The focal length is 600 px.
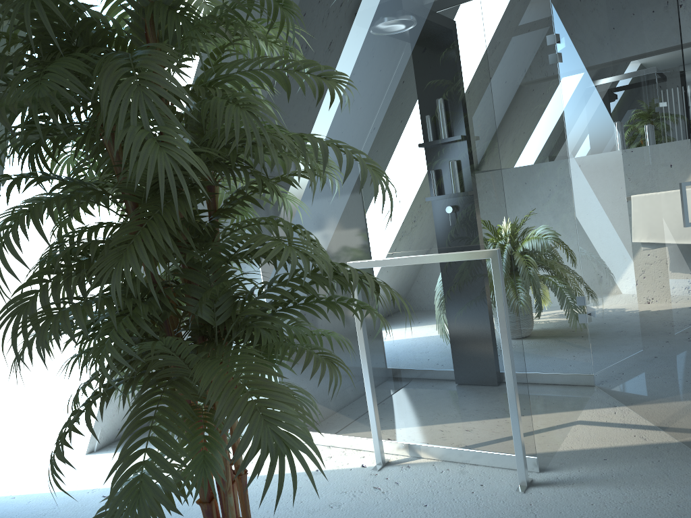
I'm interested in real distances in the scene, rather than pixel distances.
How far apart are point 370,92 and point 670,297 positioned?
1.39 m

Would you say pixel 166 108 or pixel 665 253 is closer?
pixel 166 108

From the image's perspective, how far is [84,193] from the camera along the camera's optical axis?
1.23 m

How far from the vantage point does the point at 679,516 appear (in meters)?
1.83

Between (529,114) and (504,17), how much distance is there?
0.51 meters

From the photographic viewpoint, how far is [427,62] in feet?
7.35

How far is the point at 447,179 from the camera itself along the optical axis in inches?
89.0

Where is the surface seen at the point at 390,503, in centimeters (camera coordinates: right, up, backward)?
(16, -88, -216)

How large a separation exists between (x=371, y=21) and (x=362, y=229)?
2.70ft

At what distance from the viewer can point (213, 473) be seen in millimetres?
1206

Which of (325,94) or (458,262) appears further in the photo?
(325,94)

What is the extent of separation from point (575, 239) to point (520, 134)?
603 mm

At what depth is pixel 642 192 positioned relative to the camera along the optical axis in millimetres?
2322

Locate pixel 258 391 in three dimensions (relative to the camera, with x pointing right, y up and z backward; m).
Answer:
(-0.15, -0.23, -1.05)

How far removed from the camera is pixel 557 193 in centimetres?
302

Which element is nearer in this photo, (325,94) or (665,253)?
(665,253)

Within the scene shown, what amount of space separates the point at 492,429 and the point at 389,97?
4.44ft

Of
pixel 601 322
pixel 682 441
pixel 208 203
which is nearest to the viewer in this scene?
pixel 208 203

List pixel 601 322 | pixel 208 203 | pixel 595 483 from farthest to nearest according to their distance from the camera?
pixel 601 322
pixel 595 483
pixel 208 203

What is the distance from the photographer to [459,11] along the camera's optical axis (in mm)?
2143

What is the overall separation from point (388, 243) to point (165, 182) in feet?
4.29

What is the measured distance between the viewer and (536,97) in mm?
3009

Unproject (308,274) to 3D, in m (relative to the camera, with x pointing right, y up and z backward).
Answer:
(-0.08, -0.03, -1.30)
